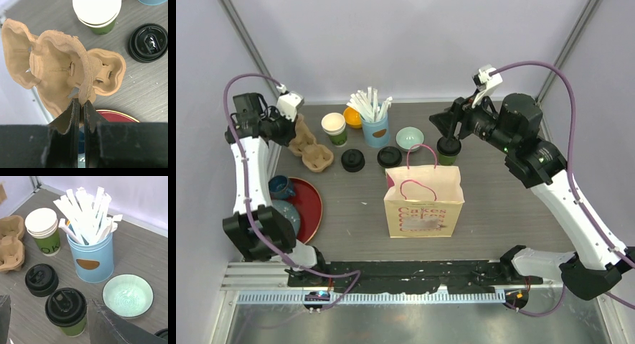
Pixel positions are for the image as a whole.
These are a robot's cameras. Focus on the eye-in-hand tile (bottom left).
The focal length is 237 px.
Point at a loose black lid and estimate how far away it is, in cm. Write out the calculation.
Location: (41, 279)
Edges: (28, 289), (55, 271)
Span in pixels = √((55 - 28)² + (289 - 271)²) = 32 px
Actual span ≈ 8.8 cm
Distance = focal length × actual span / span in pixels = 237 × 8.8 / 32 = 65.2 cm
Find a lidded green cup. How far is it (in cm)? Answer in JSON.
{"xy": [66, 311], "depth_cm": 47.8}
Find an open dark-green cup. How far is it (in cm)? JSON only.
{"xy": [42, 231], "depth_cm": 62.1}
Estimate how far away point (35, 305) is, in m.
0.642
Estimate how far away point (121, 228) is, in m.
0.721
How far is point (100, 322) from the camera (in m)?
0.111
